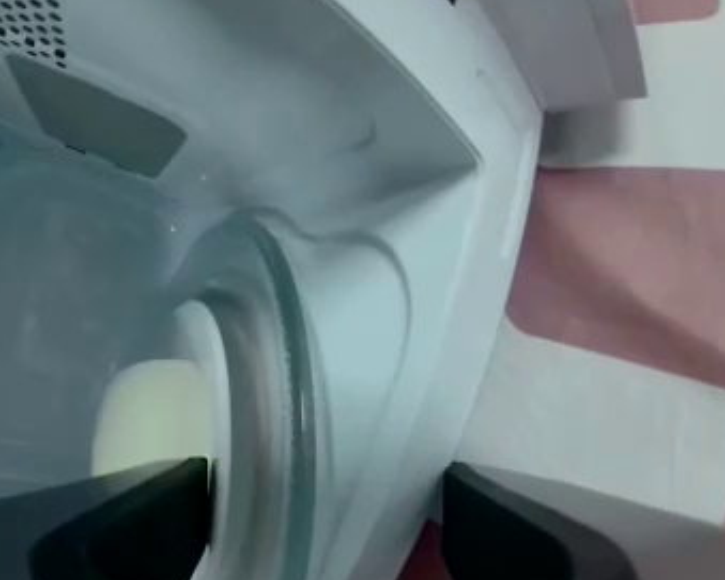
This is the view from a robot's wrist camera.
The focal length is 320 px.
Input: How far into the scene is the spot at pixel [319, 420], counting from the camera?
Output: That's 8.8 centimeters.
Input: Distance of the spot at pixel [358, 97] from the lens?
Output: It's roughly 6.2 centimeters from the lens.
Input: What's the z-distance of the spot at pixel [512, 95] from the camera?
Output: Looks like 7.9 centimeters.
Input: Give me the direct distance from the spot at pixel [319, 420] to the spot at pixel [341, 463].
Output: About 1.4 centimeters, straight-line.
Input: is the camera less than 22 centimeters away from the spot at pixel [563, 324]
(yes/no)
Output: yes
Input: How far is it from the spot at pixel [563, 324] over to the spot at pixel [283, 150]?
Output: Roughly 10.3 centimeters.
